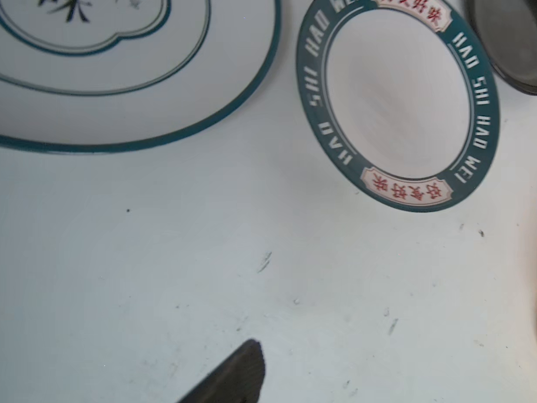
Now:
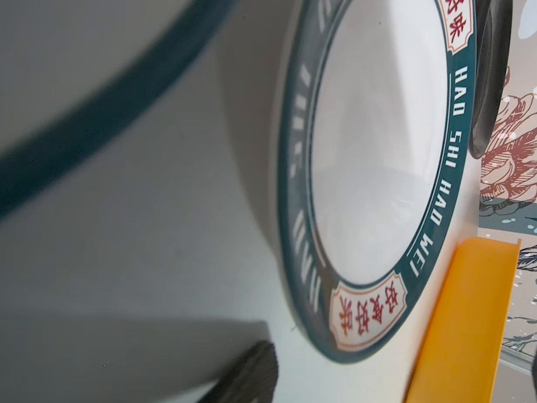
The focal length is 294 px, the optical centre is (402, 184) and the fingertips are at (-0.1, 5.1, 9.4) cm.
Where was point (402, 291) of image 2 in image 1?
[447, 190]
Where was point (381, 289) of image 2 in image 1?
[422, 184]
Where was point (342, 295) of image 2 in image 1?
[377, 173]
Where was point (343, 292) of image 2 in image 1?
[377, 173]
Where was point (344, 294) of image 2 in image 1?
[378, 174]
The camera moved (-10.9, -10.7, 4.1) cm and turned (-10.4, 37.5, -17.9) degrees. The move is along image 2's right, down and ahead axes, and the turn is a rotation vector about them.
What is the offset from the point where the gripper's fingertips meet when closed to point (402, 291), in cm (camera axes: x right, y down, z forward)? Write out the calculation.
Same point in image 1: (447, 190)
Lens distortion: small
Corrected for the turn = (447, 190) rotated by (10.4, -37.5, 17.9) degrees = (248, 114)
Disparity in y = 114 − 291 = -177 px
Pixels from centre = 114 − 184 = -70 px
Depth = (focal length × move down − pixels from centre × move ahead) / disparity = (294 × (-10.7) − (-70) × 4.1) / (-177) = (-3145.8 − (-287)) / (-177) = -2858.8 / (-177) = 16.2 cm
Right of the camera ≈ 0.0 cm
Down from the camera ≈ 5.5 cm
From the fingertips = (right, down, depth) − fingertips = (0.0, 5.5, 16.2) − (-0.1, 5.1, 9.4) = (0.1, 0.4, 6.8) cm
Between the fingers? no
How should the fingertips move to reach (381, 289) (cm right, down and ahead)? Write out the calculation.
Same point in image 1: (422, 184)
Lens distortion: small
Corrected for the turn = (422, 184) rotated by (10.4, -37.5, 17.9) degrees = (217, 96)
Disparity in y = 96 − 289 = -193 px
Pixels from centre = 96 − 184 = -88 px
Depth = (focal length × move down − pixels from centre × move ahead) / disparity = (294 × (-10.7) − (-88) × 4.1) / (-193) = (-3145.8 − (-360.8)) / (-193) = -2785 / (-193) = 14.4 cm
Right of the camera ≈ -1.0 cm
Down from the camera ≈ 4.8 cm
From the fingertips = (right, down, depth) − fingertips = (-1.0, 4.8, 14.4) − (-0.1, 5.1, 9.4) = (-0.9, -0.3, 5.0) cm
Between the fingers? no
